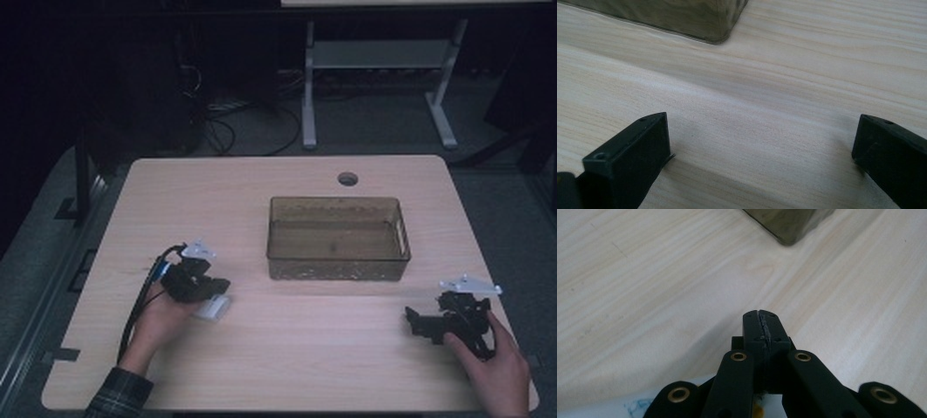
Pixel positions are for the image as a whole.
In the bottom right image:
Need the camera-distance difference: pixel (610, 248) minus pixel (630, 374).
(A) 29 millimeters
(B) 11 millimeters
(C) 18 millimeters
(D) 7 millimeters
A

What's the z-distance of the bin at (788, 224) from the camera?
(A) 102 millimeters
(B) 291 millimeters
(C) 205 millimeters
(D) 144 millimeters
D

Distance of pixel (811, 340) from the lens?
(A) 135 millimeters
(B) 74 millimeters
A

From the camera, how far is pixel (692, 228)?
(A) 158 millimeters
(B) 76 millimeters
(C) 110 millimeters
A

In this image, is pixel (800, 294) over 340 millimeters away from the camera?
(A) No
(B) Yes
A

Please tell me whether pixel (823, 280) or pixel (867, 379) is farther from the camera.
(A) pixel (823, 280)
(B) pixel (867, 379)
A

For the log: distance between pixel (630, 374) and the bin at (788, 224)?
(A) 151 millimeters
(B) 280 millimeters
A

